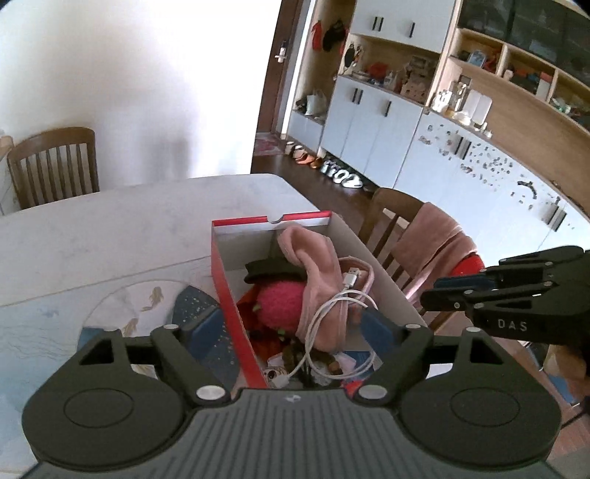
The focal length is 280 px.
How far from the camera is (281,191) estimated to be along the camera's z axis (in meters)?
0.71

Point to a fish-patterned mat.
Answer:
[122, 306]

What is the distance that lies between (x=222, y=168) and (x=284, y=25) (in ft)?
7.39

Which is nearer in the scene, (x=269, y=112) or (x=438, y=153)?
(x=438, y=153)

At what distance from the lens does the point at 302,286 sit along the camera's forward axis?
0.34 m

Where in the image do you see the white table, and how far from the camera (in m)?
(129, 221), 0.502 m

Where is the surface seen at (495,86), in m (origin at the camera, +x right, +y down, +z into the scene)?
(1.499, -1.183, 1.364)

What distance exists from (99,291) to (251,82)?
4.060ft

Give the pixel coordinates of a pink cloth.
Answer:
[317, 272]

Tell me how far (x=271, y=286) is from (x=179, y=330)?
0.834 ft

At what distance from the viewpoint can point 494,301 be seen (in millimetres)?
144

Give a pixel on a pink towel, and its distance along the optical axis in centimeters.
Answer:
(435, 250), 72.2 centimeters

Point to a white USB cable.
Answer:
(332, 309)

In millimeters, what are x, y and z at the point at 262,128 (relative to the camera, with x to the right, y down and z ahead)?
(-372, -1448, 3180)

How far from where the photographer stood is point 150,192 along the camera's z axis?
1.931 feet

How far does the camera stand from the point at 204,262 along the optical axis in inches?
18.43

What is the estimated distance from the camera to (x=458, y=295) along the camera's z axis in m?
0.18

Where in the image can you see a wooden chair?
(391, 217)

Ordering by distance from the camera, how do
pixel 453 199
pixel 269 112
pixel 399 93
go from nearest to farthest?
pixel 453 199
pixel 399 93
pixel 269 112

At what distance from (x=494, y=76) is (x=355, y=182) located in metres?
1.60

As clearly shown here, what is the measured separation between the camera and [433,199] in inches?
72.49

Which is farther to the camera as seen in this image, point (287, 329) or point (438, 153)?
point (438, 153)

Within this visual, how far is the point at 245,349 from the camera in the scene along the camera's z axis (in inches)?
10.84
